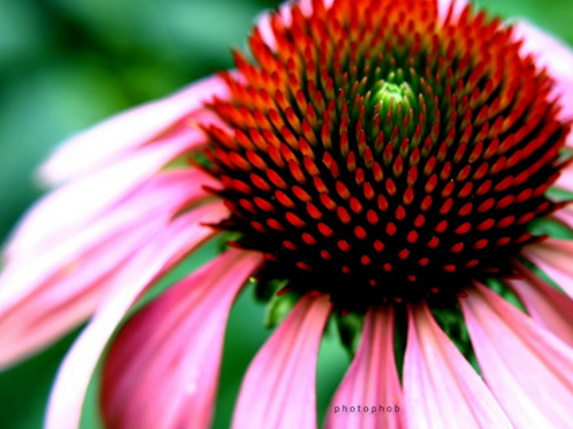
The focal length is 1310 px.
Prompt: Quick one: depth of the drooping petal at pixel <95, 193> in centimeters? Round it. Leave out the unit.
Response: 13

Prompt: how far the drooping petal at pixel <95, 193> from the spiky cone disc at pixel <383, 146>
Give it in centimeters. Round it. Leave out the unit.
Response: 3

Prompt: Give me the range from the camera to the spiky cone disc at pixel <383, 146>. Give it in centimeters. Round it. Leave out the unit.
Response: 13

